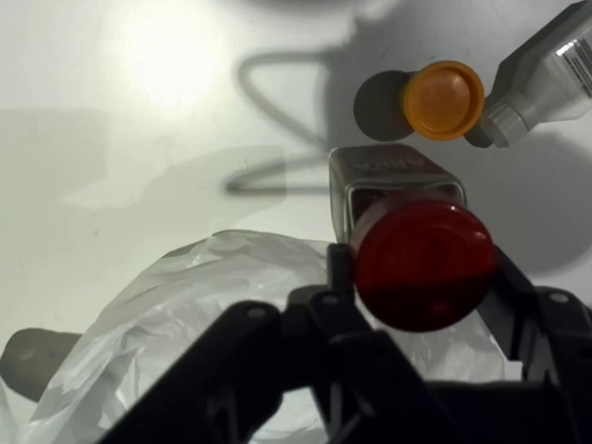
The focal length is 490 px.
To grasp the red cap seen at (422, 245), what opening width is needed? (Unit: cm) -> About 4 cm.
